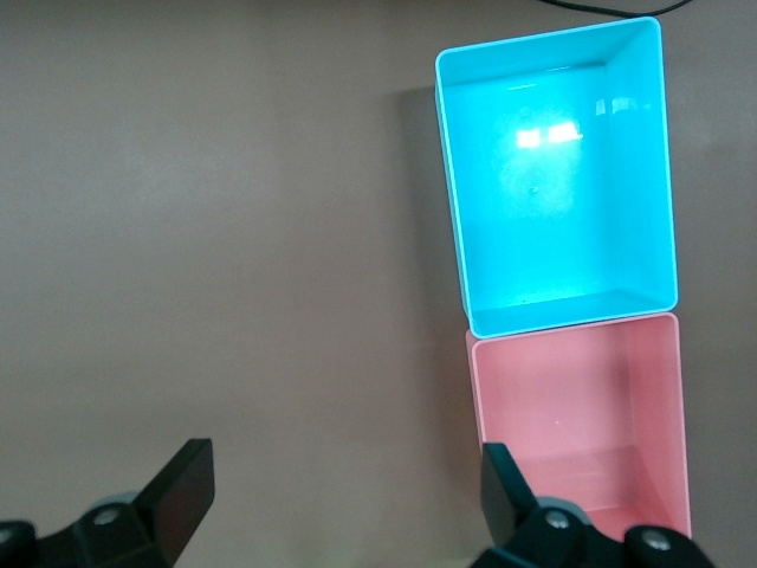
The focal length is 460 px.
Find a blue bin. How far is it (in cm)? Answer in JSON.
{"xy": [552, 124], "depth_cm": 59.3}
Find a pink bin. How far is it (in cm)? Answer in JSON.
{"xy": [582, 401], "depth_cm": 64.2}
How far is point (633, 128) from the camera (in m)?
0.547
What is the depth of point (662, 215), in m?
0.519
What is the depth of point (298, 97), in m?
0.590
